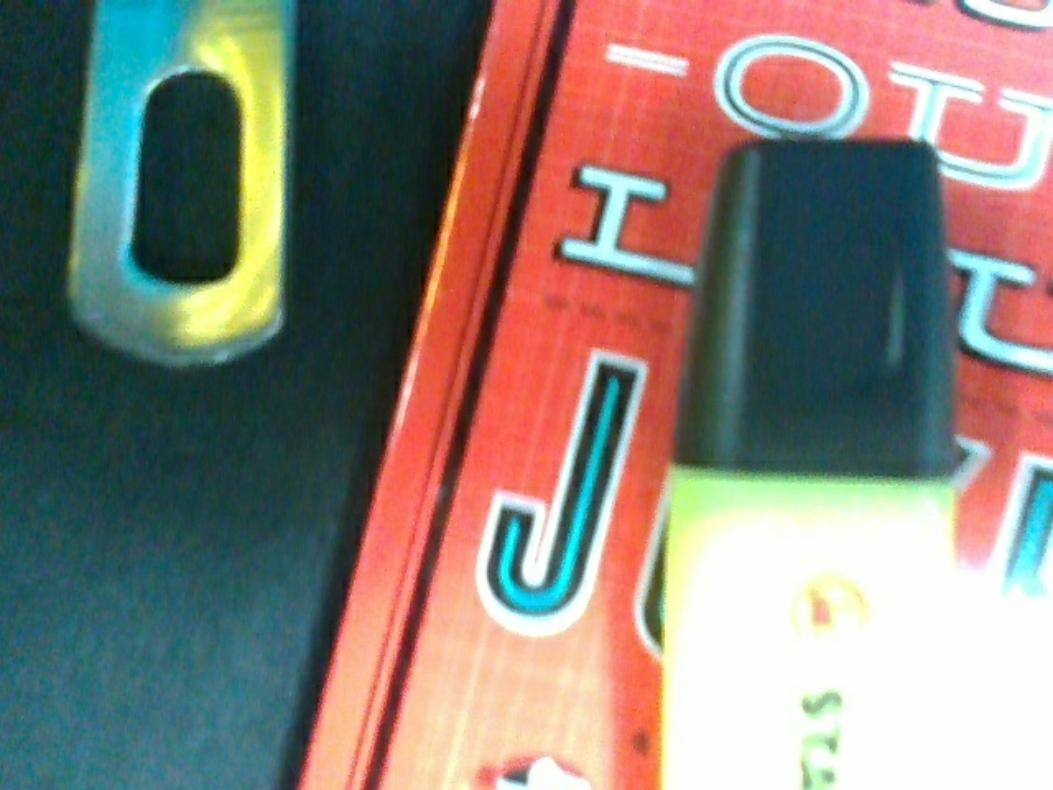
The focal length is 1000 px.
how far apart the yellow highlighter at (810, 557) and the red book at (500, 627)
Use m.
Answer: Roughly 0.035 m.
